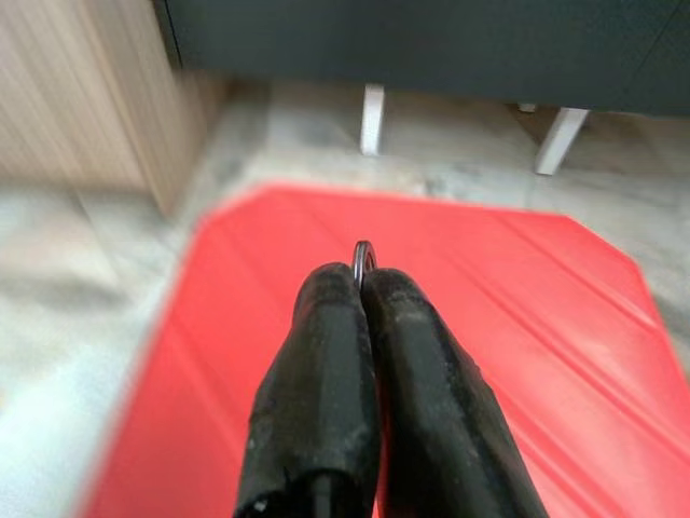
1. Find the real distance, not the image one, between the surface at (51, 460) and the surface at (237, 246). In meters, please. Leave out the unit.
0.539
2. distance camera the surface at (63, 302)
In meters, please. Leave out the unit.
0.724
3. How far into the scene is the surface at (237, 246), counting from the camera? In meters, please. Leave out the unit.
0.249
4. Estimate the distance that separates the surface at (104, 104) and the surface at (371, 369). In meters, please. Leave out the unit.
0.723
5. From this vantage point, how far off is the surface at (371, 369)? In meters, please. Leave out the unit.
0.061
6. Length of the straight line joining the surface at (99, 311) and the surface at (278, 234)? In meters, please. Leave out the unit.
0.597
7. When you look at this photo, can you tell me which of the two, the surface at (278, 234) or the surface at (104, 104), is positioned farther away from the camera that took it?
surface at (104, 104)
